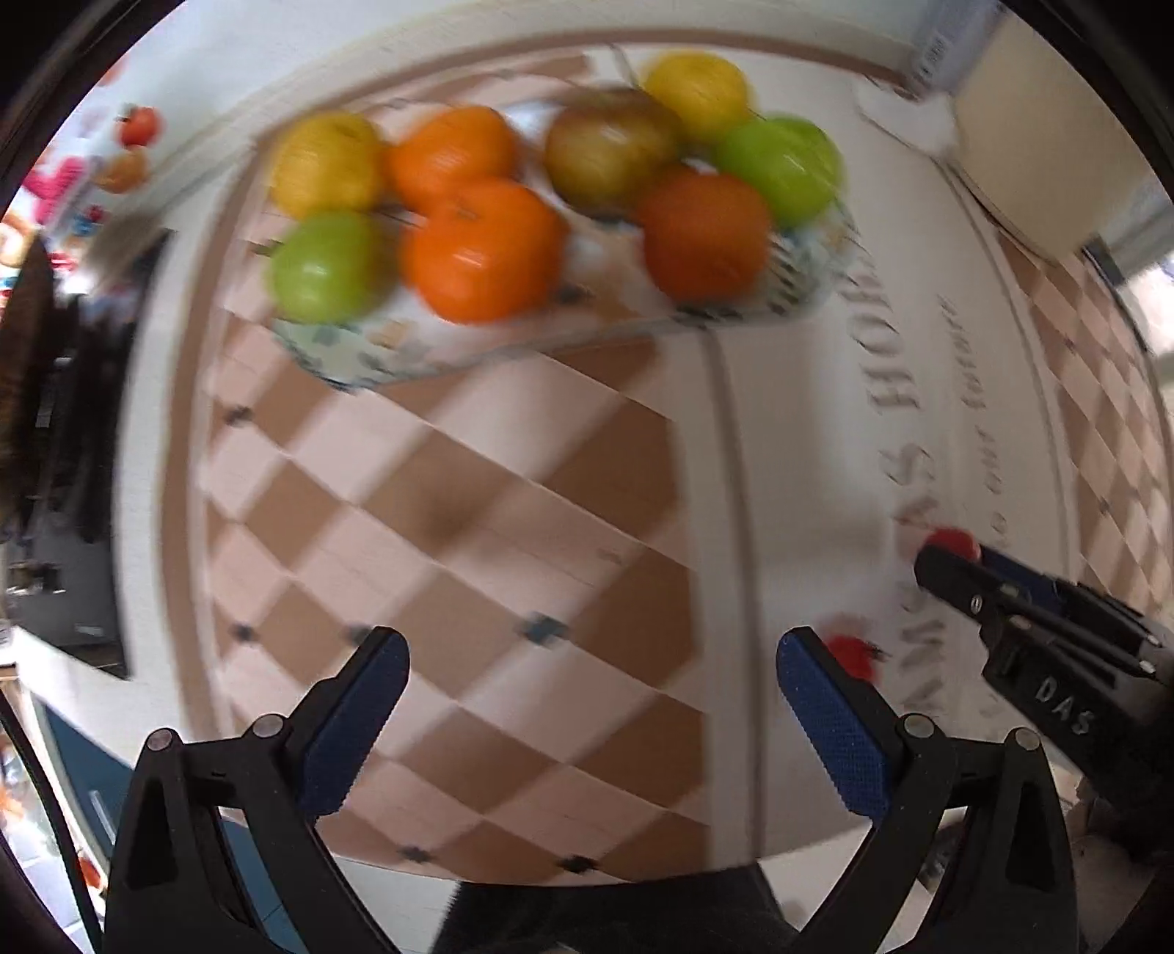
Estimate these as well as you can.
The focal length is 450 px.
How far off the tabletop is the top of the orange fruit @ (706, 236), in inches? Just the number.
2.3

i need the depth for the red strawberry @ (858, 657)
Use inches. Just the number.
5.6

